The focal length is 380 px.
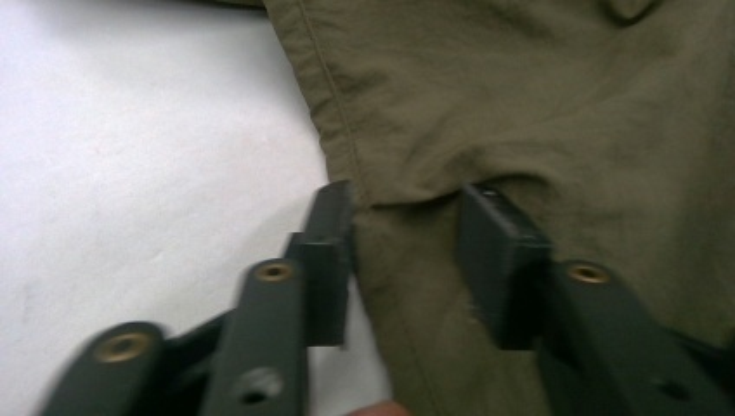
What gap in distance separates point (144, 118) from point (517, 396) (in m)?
0.150

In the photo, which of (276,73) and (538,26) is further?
(538,26)

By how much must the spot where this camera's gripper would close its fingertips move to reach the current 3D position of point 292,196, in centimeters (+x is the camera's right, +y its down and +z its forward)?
(-3.6, -0.6, 2.0)

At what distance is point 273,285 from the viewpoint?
69 mm

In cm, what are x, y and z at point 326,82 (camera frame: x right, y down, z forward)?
(-1.6, -5.0, 14.8)

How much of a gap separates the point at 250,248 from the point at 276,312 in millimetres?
63

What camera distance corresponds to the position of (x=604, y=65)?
0.188 m

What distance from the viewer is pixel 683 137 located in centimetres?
16.7

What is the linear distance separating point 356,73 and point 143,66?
0.269ft

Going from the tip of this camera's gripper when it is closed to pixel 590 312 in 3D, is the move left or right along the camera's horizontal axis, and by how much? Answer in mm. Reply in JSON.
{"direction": "right", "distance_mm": 27}

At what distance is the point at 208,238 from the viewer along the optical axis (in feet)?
0.396

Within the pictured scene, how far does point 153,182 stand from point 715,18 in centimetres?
26.1

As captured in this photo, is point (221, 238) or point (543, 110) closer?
point (221, 238)

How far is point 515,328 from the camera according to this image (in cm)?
7.9

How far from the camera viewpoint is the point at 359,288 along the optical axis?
0.358ft

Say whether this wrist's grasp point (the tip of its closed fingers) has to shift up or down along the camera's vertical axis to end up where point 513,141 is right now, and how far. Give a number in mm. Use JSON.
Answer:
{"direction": "up", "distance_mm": 28}

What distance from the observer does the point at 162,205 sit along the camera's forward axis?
124 millimetres

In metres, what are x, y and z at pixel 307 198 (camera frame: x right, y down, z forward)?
(-0.021, -0.003, 0.131)

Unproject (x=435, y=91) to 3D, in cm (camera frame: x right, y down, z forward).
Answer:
(2.9, -5.0, 16.2)

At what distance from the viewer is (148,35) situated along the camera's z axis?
0.487 ft

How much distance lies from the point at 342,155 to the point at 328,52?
0.047 meters

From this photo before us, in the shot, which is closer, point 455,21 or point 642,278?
point 642,278

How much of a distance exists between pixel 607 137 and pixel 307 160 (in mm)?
127

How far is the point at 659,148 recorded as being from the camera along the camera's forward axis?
6.39 inches

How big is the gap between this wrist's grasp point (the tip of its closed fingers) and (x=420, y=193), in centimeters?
1.4
